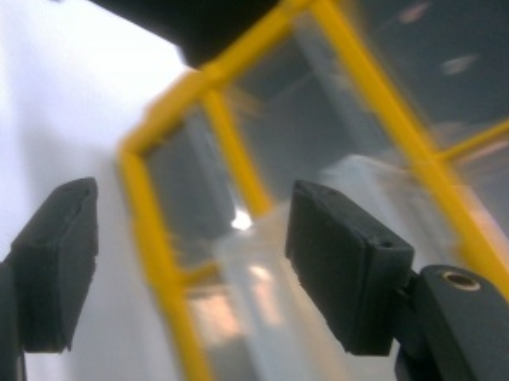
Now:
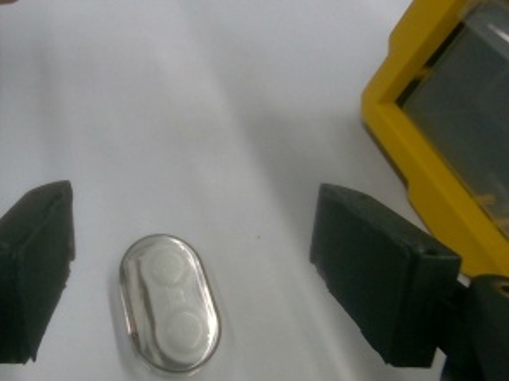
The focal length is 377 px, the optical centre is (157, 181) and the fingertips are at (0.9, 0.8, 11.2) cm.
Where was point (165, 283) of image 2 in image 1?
out of view
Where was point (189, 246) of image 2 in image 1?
out of view
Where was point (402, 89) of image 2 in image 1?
[147, 146]
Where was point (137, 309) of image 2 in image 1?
out of view
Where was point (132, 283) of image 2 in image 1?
out of view
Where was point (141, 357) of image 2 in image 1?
out of view
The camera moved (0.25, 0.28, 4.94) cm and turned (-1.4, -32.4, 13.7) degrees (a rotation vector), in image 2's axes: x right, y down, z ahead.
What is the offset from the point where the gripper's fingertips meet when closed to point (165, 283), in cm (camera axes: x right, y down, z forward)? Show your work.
Same point in image 1: out of view, so can't triangulate
Depth ≈ 17.5 cm
Right of the camera = (x - centre x) × depth / focal length = (165 - 157) × 17.5 / 377 = 0.4 cm
Down from the camera = (y - centre y) × depth / focal length = (283 - 181) × 17.5 / 377 = 4.7 cm
Offset = (right, down, depth) - fingertips = (0.4, 4.7, 17.5) - (0.9, 0.8, 11.2) = (-0.5, 3.9, 6.3) cm
Is that point where the fingertips would close? no
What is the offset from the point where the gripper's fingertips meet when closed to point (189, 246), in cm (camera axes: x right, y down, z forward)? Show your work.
Same point in image 1: out of view, so can't triangulate
Depth ≈ 19.0 cm
Right of the camera = (x - centre x) × depth / focal length = (189 - 157) × 19.0 / 377 = 1.6 cm
Down from the camera = (y - centre y) × depth / focal length = (246 - 181) × 19.0 / 377 = 3.3 cm
Offset = (right, down, depth) - fingertips = (1.6, 3.3, 19.0) - (0.9, 0.8, 11.2) = (0.7, 2.5, 7.8) cm
Is that point where the fingertips would close? no
